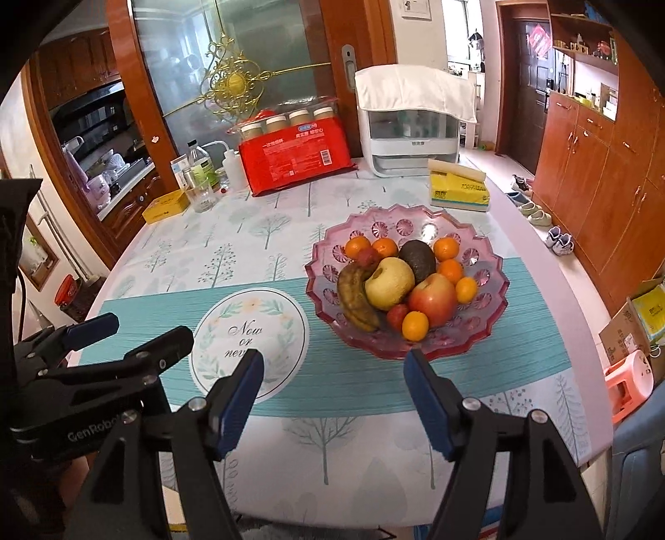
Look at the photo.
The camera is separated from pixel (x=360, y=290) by 31.9 centimeters.
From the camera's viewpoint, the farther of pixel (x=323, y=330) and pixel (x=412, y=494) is pixel (x=323, y=330).
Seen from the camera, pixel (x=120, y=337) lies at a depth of 39.8 centimeters.
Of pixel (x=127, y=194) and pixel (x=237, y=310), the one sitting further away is pixel (x=127, y=194).
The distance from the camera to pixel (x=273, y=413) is 28.5 centimeters.
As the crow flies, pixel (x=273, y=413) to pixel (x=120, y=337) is 40.5 centimeters.
